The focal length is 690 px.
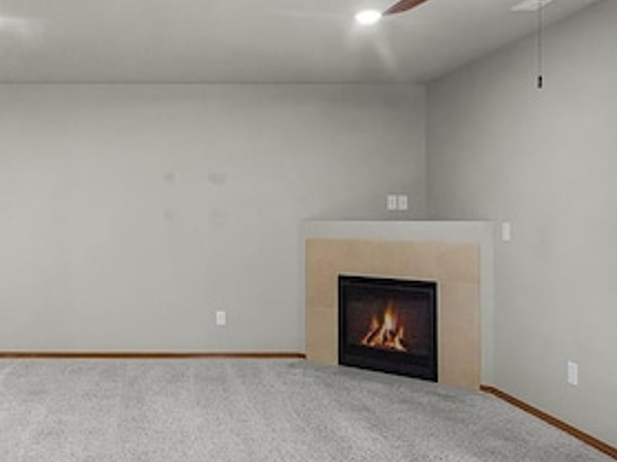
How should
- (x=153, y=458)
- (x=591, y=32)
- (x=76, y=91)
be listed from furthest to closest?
1. (x=76, y=91)
2. (x=591, y=32)
3. (x=153, y=458)

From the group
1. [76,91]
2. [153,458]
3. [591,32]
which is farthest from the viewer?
[76,91]

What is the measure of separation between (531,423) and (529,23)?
2409 millimetres

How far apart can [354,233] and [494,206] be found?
1.08 m

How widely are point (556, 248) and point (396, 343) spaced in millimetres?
1589

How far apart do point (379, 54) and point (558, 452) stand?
282 cm

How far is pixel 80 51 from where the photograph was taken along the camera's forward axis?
4.61 metres

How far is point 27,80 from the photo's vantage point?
5.44 metres

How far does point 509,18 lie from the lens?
444 centimetres

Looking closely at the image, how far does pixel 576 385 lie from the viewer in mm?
4390

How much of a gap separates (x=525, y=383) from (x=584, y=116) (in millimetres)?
1775

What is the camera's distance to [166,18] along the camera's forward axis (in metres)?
3.95

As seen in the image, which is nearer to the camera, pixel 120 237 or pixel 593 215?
pixel 593 215

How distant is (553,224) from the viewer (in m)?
4.60

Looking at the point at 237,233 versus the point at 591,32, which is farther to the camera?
the point at 237,233

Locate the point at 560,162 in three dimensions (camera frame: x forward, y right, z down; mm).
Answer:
(4508, 1428, -409)

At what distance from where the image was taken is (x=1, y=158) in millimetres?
5560

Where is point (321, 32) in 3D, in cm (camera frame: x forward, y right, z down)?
(448, 6, -126)

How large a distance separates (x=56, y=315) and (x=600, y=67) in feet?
14.2

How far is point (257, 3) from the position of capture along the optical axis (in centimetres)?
378

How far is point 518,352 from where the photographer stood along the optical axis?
5052 mm

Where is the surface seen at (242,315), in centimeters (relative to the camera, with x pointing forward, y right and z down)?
(607, -60, 73)

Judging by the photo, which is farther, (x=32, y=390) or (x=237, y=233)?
(x=237, y=233)
